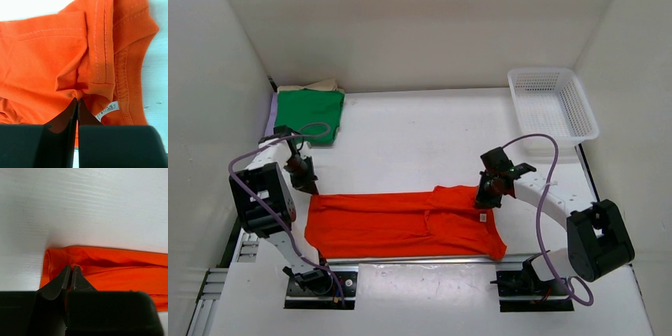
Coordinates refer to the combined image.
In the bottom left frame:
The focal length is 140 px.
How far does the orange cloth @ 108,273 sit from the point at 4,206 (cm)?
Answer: ~16.0 centimeters
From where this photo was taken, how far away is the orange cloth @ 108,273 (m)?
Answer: ~0.211 meters
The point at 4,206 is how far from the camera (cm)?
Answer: ~12.1 centimeters
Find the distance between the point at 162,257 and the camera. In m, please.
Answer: ~0.216 meters
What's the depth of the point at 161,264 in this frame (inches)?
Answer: ~8.9 inches
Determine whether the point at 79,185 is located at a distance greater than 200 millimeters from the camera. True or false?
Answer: false
